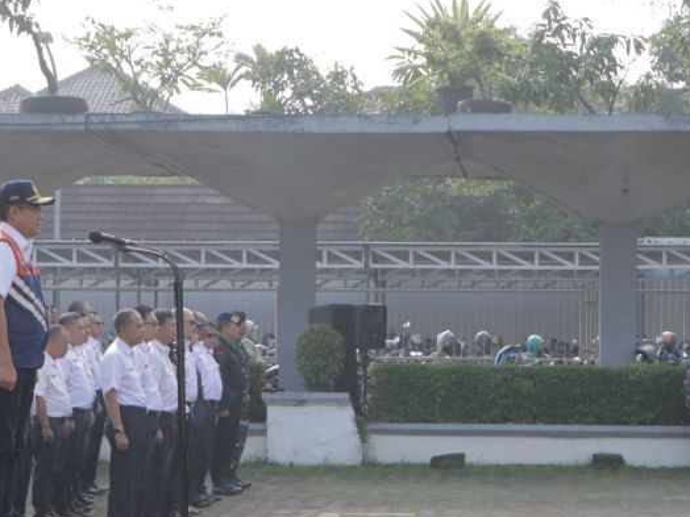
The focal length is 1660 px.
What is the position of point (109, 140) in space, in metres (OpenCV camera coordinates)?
(-2.80, -1.41, 19.72)

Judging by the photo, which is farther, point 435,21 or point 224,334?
point 435,21

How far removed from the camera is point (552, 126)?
62.4ft

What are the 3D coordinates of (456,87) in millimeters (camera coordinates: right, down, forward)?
(1467, -2257, 21815)

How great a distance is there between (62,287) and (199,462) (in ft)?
34.6

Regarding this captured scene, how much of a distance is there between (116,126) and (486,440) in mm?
5800

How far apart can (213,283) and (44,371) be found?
1613 centimetres

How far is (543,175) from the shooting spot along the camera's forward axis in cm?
2053

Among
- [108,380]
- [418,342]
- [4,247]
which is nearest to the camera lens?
[4,247]

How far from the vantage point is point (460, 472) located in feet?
63.6

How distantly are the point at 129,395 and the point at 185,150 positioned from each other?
22.4 feet

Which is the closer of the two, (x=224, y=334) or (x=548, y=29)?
(x=224, y=334)

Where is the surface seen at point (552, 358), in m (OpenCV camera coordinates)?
(3.08, 1.49, 24.66)

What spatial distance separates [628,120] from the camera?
1892 centimetres

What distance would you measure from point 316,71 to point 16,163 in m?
26.1

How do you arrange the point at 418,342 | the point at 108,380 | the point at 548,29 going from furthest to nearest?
the point at 548,29
the point at 418,342
the point at 108,380

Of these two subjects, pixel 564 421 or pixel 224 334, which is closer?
pixel 224 334

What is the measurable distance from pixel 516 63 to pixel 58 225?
38.2 ft

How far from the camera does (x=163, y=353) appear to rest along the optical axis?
14.1m

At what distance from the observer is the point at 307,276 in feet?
69.9

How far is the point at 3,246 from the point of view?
815 centimetres

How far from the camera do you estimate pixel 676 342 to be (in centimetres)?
2423

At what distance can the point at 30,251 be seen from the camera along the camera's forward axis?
8.59 metres
